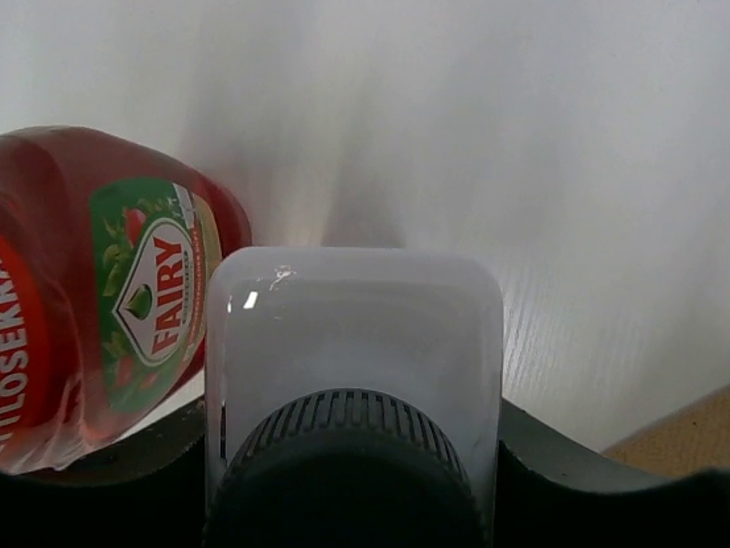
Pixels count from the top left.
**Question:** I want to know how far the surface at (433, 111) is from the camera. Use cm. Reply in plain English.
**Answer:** Close to 23.2 cm.

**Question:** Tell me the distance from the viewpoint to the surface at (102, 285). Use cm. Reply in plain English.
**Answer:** Approximately 11.7 cm.

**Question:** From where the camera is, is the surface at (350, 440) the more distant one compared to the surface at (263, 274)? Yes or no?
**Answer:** no

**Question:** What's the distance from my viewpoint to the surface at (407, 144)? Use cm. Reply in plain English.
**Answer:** Roughly 23.3 cm.

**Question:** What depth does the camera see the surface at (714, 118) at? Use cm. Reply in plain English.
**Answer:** Around 23.2 cm.

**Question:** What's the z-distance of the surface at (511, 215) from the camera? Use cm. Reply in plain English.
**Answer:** It's 23.7 cm away.

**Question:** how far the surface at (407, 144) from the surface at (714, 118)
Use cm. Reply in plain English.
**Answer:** They're about 13.9 cm apart.

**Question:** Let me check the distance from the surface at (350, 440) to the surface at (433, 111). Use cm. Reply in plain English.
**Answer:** Best guess: 18.9 cm.

